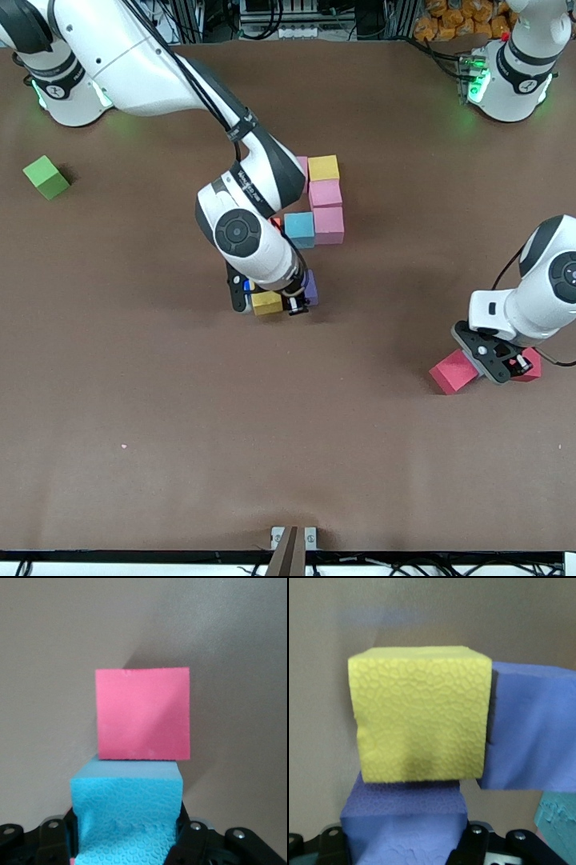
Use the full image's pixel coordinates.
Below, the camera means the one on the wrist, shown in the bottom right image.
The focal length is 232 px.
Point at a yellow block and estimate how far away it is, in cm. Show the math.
Position in the image: (419, 714)
Edges: (354, 716), (488, 712)
Size in pixels = sqrt((488 - 354)^2 + (716 - 712)^2) = 134 px
Real size ≈ 5.7 cm
Depth = focal length * real size / size in pixels = 232 * 5.7 / 134 = 9.9 cm
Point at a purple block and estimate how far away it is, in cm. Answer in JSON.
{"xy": [405, 827], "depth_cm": 11.0}
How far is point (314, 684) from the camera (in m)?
0.155
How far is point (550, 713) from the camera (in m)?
0.104
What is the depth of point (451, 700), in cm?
9.7
